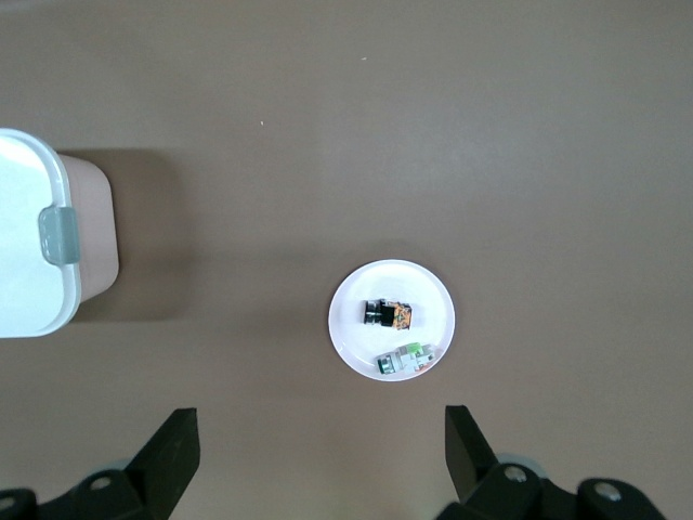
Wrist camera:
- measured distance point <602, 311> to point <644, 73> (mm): 335
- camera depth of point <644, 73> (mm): 564
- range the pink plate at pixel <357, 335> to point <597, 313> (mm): 357
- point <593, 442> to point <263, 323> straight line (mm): 547
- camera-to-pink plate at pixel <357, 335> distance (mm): 630
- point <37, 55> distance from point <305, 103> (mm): 385
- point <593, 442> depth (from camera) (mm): 649
